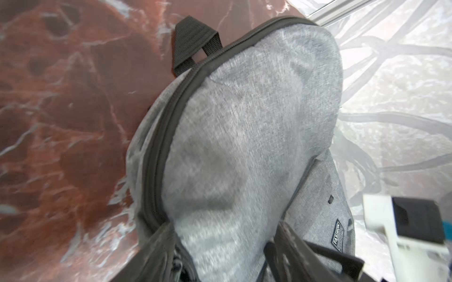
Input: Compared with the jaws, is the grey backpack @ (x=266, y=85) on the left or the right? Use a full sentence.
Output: Relative to the end effector, the grey backpack @ (x=266, y=85) falls on the right.
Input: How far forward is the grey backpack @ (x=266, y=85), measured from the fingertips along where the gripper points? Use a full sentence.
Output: The approach-axis offset between the TCP and the grey backpack @ (x=266, y=85) is 7.4 centimetres.
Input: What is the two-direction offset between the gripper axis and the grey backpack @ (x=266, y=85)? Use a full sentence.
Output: In the gripper's frame, pointing the fingers straight at the grey backpack @ (x=266, y=85) calls for a shift of 3.4 centimetres right and 6.7 centimetres up.
